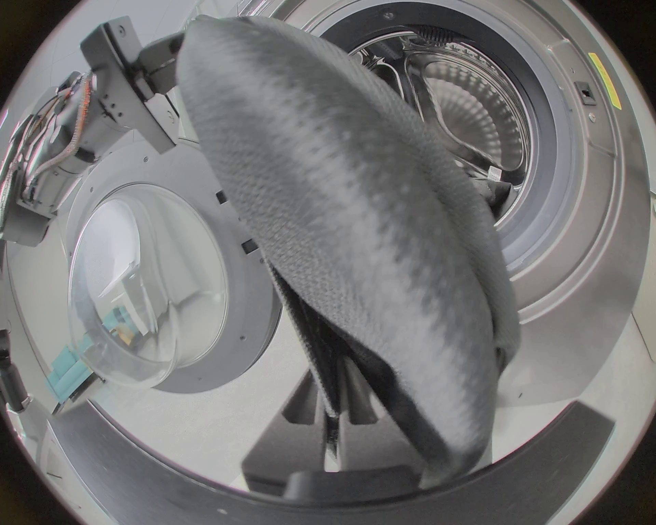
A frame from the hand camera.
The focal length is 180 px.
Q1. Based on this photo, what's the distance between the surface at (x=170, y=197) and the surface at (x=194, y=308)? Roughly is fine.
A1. 0.16 m

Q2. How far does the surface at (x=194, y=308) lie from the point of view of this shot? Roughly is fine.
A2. 0.22 m

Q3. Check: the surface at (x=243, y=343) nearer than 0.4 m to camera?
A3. yes

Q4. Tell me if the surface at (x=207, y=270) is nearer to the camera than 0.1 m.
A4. no

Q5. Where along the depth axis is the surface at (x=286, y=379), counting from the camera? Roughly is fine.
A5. 0.50 m

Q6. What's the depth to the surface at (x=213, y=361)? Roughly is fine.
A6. 0.24 m

